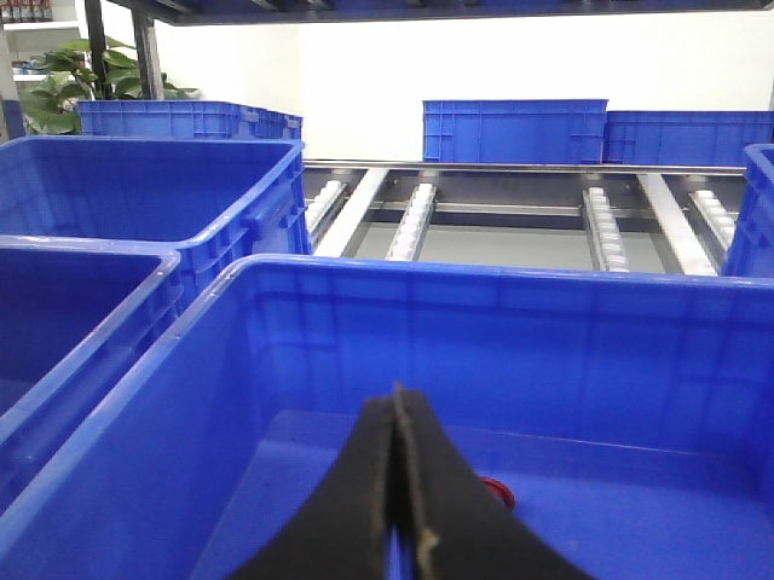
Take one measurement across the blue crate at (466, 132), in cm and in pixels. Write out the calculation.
Real size ≈ 41.7 cm
Opposite edges: (424, 132), (602, 131)
Size in the image = √((602 - 424)² + (132 - 131)²) = 178 px
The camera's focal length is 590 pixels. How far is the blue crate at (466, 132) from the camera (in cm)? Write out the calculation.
Depth = focal length × real size / size in the image = 590 × 41.7 / 178 = 138.2 cm
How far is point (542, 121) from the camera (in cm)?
141.7
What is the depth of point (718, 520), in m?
0.44
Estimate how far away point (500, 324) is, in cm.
46.7
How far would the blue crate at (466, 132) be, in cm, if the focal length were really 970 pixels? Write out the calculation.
Depth = focal length × real size / size in the image = 970 × 41.7 / 178 = 227.2 cm
